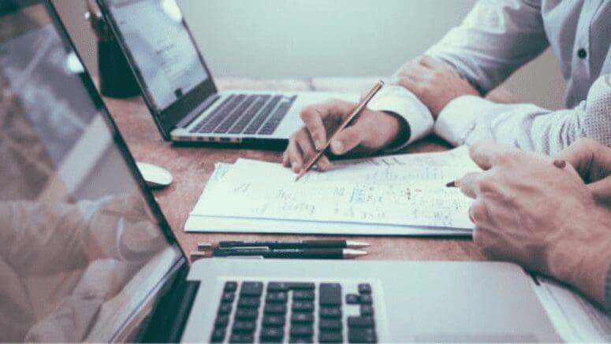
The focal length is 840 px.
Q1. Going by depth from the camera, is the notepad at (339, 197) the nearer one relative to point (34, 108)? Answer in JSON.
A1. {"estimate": false}

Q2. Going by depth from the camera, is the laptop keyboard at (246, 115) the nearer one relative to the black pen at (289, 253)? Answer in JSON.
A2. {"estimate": false}

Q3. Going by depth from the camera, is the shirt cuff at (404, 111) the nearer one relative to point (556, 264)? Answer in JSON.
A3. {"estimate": false}

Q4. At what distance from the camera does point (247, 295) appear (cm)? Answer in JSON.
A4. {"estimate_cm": 63.9}

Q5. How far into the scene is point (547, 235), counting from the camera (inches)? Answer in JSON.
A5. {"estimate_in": 27.2}

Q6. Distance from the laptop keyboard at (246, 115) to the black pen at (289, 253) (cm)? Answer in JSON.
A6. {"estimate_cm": 33.9}

